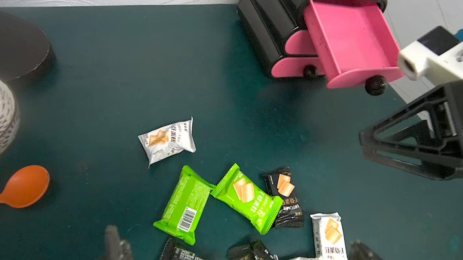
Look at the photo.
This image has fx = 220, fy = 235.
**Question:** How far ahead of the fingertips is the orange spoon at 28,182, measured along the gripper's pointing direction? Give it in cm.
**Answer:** Around 12.2 cm.

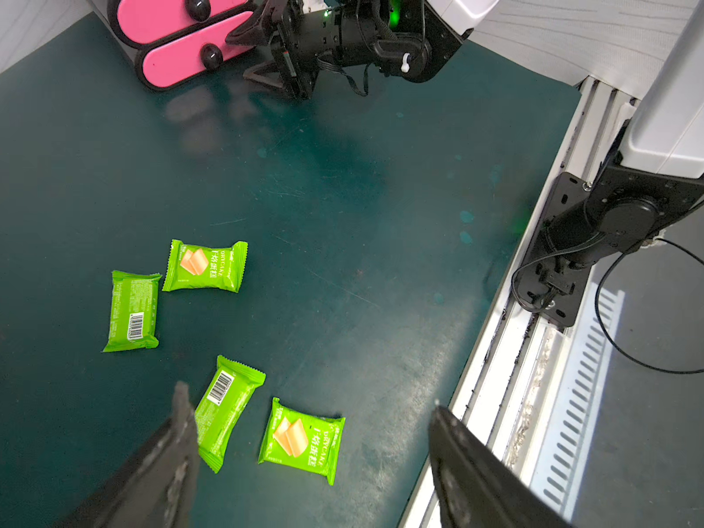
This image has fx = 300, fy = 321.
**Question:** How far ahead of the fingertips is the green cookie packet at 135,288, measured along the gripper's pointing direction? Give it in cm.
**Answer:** Around 20.2 cm.

